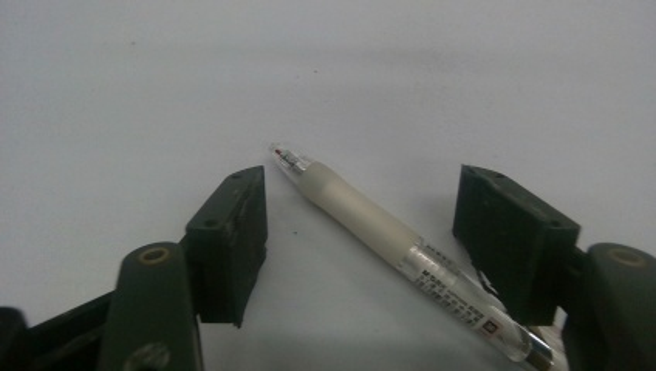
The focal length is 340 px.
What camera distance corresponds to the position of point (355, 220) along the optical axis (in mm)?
101

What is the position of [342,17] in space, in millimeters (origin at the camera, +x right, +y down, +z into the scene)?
(6, -72, 143)

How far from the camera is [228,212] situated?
0.069m

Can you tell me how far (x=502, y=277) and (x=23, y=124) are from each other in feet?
0.555

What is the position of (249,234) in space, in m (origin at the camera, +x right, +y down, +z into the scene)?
(-0.018, 0.011, 0.077)

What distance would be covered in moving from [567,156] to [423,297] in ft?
0.234

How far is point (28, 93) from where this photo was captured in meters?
0.133

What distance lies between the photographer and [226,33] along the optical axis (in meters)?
0.142

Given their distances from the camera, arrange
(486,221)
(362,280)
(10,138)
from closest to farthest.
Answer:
1. (486,221)
2. (362,280)
3. (10,138)

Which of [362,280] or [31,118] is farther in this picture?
[31,118]

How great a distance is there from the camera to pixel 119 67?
0.448ft

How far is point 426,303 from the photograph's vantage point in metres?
0.099

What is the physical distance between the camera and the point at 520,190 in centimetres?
7.4

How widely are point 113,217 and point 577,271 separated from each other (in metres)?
0.129

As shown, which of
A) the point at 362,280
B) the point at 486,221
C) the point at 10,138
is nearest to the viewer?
the point at 486,221

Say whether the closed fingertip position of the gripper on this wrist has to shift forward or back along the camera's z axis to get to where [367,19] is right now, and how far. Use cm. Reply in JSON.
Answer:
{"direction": "forward", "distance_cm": 3.1}

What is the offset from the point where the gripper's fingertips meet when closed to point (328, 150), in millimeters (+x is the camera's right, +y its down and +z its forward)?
(-10, -14, 7)

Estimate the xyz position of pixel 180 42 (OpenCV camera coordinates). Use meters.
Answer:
(-0.062, -0.060, 0.140)

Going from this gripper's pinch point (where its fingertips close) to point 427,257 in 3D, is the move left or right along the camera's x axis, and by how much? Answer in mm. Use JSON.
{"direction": "right", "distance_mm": 18}

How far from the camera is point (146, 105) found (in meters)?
0.129

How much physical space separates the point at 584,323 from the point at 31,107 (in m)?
0.184

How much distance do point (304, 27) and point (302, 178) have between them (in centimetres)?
7.3

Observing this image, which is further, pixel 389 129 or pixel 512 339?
pixel 389 129

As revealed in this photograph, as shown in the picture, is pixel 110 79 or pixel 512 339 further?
pixel 110 79

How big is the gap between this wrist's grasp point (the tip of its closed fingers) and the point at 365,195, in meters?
0.003

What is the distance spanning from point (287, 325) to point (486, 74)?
0.116 meters

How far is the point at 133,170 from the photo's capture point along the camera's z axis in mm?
118
